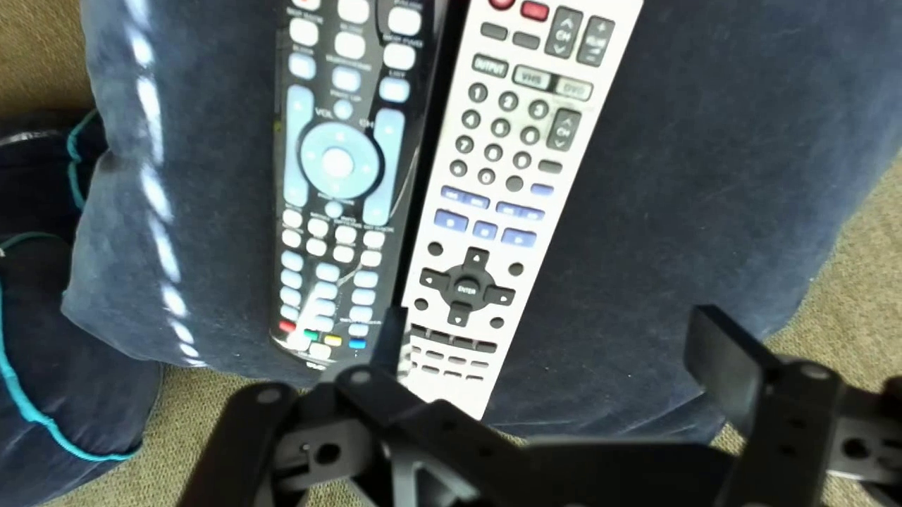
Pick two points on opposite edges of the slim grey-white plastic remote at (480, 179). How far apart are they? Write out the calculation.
True size ≈ 5.1 cm
Edges: (433, 161), (562, 211)
Apparent size = √((562 - 433)² + (211 - 161)²) = 138 px
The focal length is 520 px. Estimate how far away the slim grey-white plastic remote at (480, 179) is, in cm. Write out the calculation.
Depth = focal length × true size / apparent size = 520 × 5.1 / 138 = 19.2 cm
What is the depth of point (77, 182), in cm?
38.9
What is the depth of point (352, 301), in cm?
19.9
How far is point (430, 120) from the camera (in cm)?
18.1
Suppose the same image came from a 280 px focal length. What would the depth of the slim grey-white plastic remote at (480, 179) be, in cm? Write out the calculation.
Depth = focal length × true size / apparent size = 280 × 5.1 / 138 = 10.3 cm
